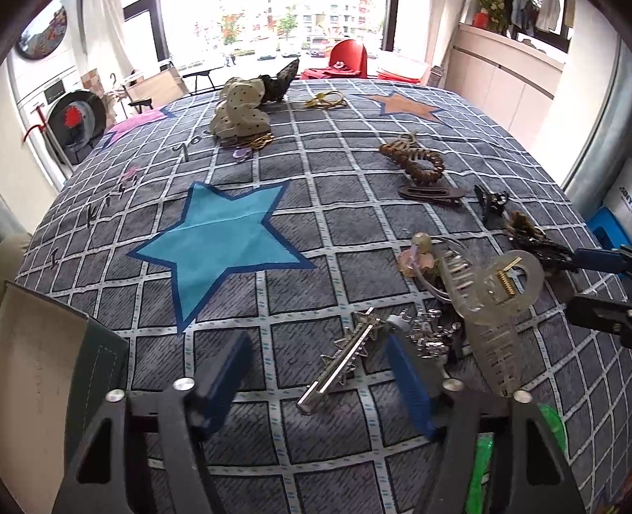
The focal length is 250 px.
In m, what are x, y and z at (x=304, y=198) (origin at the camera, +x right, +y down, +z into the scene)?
(-0.009, -0.044, 0.186)

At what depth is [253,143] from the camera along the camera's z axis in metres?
0.23

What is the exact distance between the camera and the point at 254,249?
6.19 inches

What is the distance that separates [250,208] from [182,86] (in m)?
1.71

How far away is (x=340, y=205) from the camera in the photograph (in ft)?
0.59

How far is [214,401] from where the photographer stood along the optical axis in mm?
68

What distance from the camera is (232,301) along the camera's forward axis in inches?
5.33

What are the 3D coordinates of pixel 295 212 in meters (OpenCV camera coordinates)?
(-0.014, -0.031, 0.176)

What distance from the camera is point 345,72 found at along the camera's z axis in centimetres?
134.5

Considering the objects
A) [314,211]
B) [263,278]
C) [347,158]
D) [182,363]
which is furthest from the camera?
[347,158]

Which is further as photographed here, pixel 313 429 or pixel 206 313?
pixel 206 313

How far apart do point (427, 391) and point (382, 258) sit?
97 mm

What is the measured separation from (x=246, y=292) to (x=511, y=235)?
0.21m

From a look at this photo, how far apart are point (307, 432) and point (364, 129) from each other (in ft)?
0.93

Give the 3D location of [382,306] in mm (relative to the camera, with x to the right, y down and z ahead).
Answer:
(37, 27, 133)

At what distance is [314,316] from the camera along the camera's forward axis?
0.13 metres

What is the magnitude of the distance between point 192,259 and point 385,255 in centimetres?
12.5

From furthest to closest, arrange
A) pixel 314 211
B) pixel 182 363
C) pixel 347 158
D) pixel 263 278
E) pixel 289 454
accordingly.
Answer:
pixel 347 158, pixel 314 211, pixel 263 278, pixel 182 363, pixel 289 454

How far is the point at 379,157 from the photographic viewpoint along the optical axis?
0.735ft

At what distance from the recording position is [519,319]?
4.86 inches

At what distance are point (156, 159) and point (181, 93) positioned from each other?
1.53 metres

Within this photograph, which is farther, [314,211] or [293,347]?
[314,211]

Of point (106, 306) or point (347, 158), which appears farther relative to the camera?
point (347, 158)
